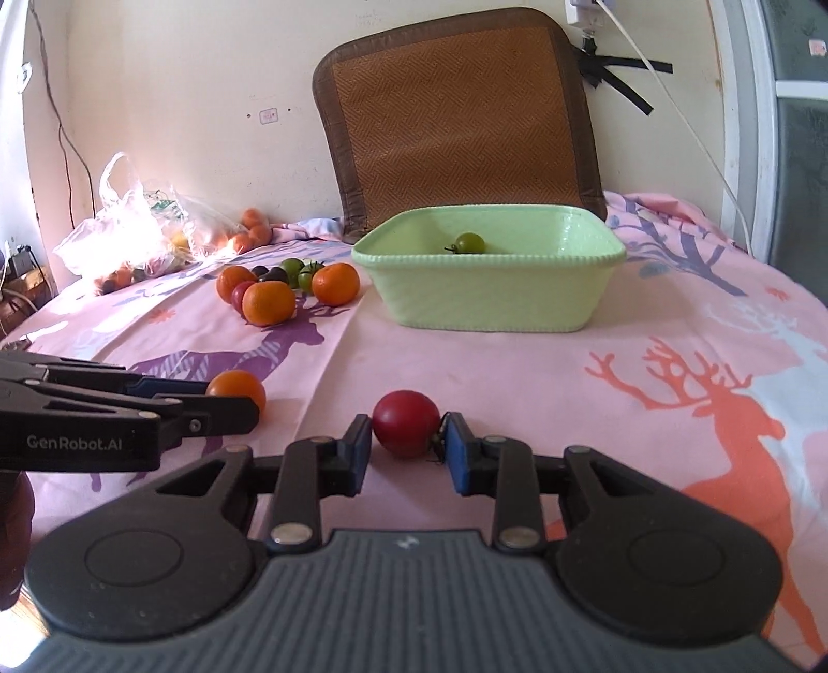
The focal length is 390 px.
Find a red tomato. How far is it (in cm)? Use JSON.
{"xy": [403, 419], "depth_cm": 13.3}
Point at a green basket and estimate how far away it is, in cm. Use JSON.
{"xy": [547, 265], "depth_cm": 18.3}
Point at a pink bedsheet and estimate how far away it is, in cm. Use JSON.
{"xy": [697, 372], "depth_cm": 16.5}
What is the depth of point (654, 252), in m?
0.33
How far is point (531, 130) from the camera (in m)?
0.45
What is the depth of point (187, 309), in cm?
33.3
